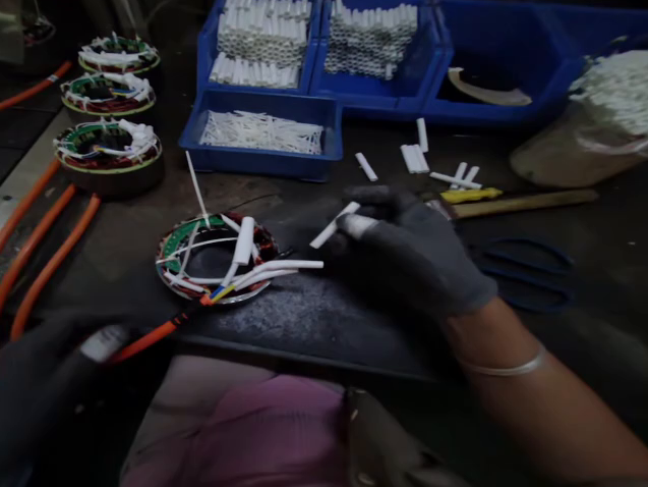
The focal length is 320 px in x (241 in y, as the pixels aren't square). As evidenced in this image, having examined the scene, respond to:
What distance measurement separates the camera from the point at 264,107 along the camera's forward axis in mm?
450

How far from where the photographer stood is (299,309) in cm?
35.3

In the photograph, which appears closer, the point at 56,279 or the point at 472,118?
the point at 56,279

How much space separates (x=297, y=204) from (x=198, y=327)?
228mm

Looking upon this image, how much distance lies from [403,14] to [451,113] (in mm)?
216

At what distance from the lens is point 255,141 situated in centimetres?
42.1

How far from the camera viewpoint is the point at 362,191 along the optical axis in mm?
296

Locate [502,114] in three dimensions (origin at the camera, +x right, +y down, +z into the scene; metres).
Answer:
(0.232, -0.235, 0.499)

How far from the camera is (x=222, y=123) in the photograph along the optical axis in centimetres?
42.4

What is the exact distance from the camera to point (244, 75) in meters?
0.43

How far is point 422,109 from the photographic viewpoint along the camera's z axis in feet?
1.55

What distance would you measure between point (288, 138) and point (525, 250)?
347 millimetres

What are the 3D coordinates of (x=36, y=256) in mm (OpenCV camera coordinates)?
(-331, 22, 302)

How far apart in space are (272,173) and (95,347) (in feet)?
1.04

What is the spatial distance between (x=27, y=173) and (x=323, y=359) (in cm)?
47.2

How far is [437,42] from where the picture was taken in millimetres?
446

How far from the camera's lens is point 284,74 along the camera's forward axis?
0.45 meters

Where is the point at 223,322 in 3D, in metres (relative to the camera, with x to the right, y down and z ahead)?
(-0.107, 0.112, 0.327)

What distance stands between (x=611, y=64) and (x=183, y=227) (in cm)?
46.7
